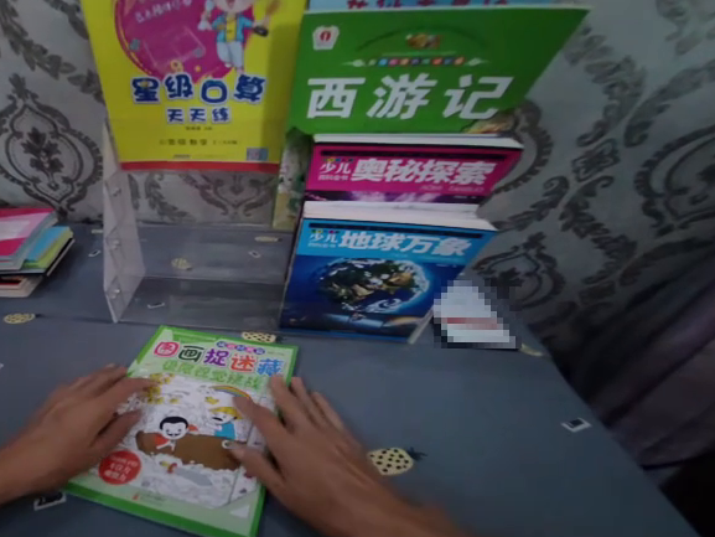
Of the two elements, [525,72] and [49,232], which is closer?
[525,72]

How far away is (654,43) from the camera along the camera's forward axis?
0.678 meters

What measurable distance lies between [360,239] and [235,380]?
0.216 metres

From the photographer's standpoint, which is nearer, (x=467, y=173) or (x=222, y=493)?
(x=222, y=493)

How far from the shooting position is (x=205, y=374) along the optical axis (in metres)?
0.368

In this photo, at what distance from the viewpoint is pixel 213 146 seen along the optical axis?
15.70 inches

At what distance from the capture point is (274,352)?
0.424 metres

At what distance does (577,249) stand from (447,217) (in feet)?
1.989

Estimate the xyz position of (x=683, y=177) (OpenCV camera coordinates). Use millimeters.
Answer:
(446, -174, 849)

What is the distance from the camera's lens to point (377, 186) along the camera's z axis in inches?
14.77

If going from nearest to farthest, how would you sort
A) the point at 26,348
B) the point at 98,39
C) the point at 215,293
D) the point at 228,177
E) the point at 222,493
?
the point at 222,493
the point at 98,39
the point at 26,348
the point at 215,293
the point at 228,177

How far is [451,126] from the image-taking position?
38.4 centimetres

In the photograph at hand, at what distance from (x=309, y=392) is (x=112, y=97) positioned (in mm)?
427

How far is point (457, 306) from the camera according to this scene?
2.013 ft

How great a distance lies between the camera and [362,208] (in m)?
0.376

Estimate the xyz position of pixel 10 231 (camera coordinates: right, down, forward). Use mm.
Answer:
(-483, -78, 436)

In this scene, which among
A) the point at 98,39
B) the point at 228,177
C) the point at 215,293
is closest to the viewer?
the point at 98,39

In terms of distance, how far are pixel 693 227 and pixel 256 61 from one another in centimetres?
86.0

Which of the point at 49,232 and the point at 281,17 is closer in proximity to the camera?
the point at 281,17

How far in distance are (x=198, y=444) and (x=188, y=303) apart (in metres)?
0.231

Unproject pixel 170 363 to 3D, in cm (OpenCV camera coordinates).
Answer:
(-18.6, 13.3, 36.9)

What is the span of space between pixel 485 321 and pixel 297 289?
25.4 centimetres

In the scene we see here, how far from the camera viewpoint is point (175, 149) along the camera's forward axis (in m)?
0.391
